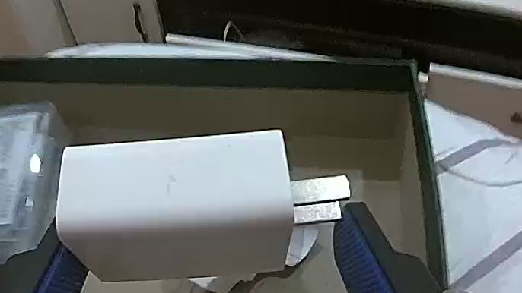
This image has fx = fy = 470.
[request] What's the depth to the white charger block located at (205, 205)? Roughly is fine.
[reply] About 9 centimetres.
